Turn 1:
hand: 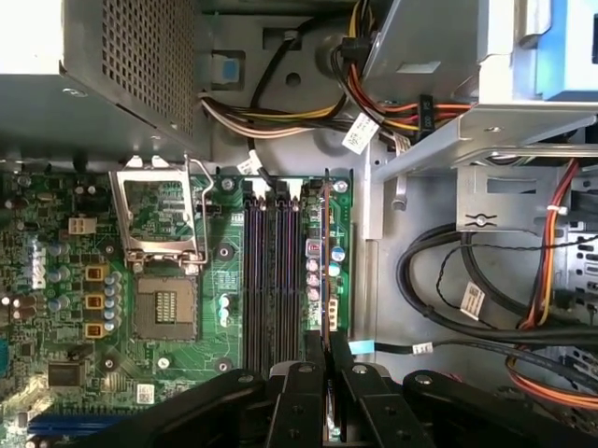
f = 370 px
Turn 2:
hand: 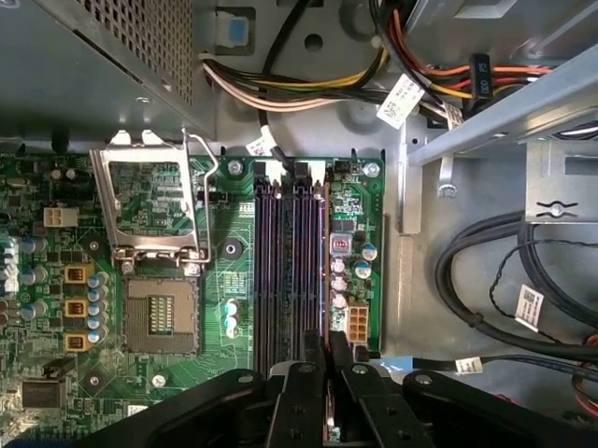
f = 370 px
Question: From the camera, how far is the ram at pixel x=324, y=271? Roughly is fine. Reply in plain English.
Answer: That's 19 cm.

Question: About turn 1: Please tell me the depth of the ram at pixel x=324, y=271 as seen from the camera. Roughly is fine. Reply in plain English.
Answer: I'd say 23 cm.

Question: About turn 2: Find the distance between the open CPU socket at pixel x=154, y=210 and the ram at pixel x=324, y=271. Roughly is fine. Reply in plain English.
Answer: Looks like 10 cm.

